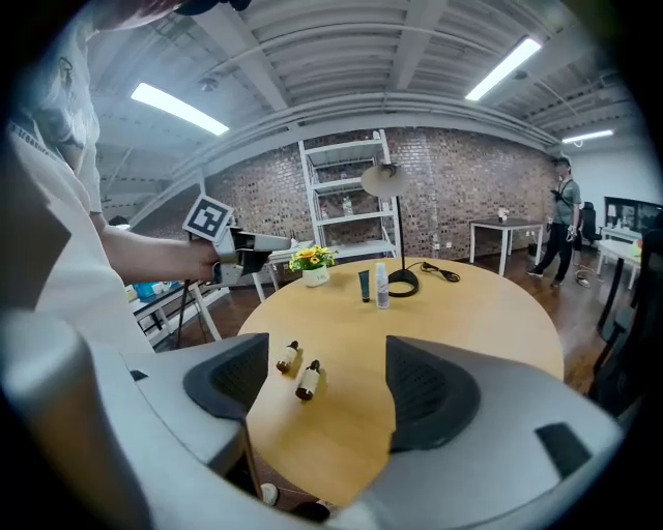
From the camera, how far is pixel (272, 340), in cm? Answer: 39.8 cm
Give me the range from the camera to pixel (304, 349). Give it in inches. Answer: 13.9 in
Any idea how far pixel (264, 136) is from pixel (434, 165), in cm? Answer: 287.9 cm
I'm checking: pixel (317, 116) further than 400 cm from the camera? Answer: no
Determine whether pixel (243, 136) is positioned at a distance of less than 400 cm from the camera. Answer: yes
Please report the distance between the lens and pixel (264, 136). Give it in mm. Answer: 2163 mm
